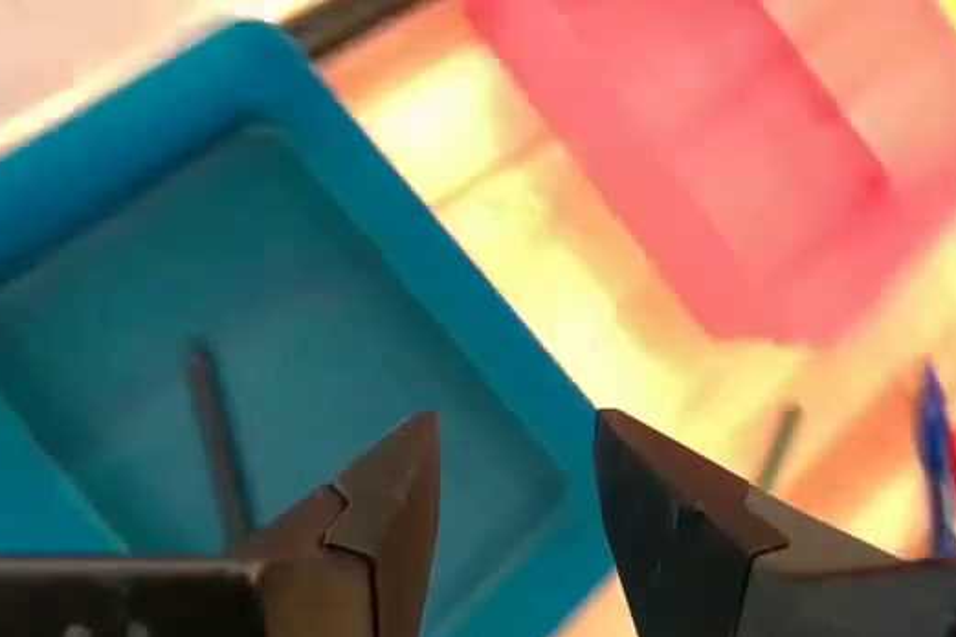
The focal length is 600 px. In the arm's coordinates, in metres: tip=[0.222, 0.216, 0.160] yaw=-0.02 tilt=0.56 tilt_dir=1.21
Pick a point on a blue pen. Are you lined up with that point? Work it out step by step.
Blue pen: at (933, 402)
Where the gripper would land: (420, 441)
Gap right in the image: about 0.301 m
Gap up in the image: about 0.022 m
Image right, in the arm's axes = (cos(yaw), sin(yaw)) = (cos(-0.02), sin(-0.02)) = (1.000, -0.020)
Image up, in the arm's axes = (-sin(yaw), cos(yaw)) = (0.020, 1.000)
Move = gap right * image right + gap up * image up = 0.301 * (1.000, -0.020) + 0.022 * (0.020, 1.000) = (0.301, 0.016) m
New position = tip + move = (0.222, 0.216) + (0.301, 0.016) = (0.523, 0.232) m
Distance to move = sqrt(0.301^2 + 0.016^2) = 0.301 m
Lined up (within 0.02 m)? 0.301 >= 0.02, so no
